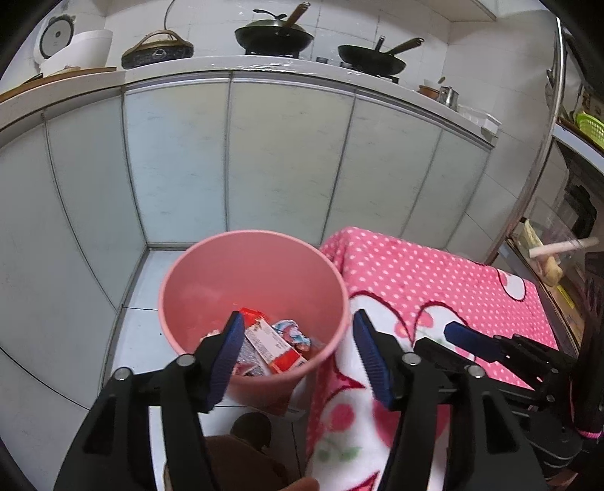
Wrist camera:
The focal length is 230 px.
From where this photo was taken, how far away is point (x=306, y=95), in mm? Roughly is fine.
596
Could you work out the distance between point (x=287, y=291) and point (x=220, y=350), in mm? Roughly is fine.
294
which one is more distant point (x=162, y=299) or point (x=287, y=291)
point (x=287, y=291)
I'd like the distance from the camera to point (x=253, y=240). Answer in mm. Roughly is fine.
342
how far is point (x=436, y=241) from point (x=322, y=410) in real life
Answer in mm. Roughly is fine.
1199
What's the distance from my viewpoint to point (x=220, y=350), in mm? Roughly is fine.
85
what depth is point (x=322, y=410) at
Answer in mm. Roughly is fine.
198
